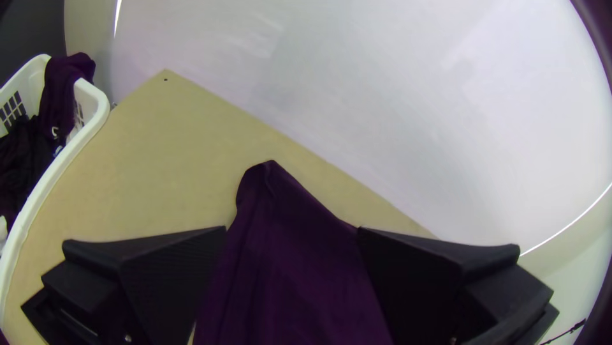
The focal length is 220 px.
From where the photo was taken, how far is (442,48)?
0.899 ft

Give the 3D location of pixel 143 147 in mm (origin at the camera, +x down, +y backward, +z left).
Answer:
(-39, -241, 194)

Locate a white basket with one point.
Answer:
(95, 105)

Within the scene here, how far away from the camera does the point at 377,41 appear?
31.4 cm

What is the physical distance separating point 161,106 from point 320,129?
333 millimetres

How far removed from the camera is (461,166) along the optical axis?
0.427 metres

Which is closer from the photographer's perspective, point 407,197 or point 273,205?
point 273,205

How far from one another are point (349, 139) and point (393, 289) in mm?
443

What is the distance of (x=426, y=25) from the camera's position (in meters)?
0.257

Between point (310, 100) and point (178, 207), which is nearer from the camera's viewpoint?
point (178, 207)

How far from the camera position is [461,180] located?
0.456 metres

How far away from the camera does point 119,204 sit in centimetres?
19.6

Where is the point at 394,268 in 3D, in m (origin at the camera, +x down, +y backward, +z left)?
(0.034, -0.071, -0.039)

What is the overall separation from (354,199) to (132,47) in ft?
2.321

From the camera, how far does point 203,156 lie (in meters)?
0.280

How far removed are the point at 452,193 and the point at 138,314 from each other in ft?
2.201

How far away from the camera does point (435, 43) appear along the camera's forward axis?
273 millimetres

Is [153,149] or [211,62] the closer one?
[153,149]
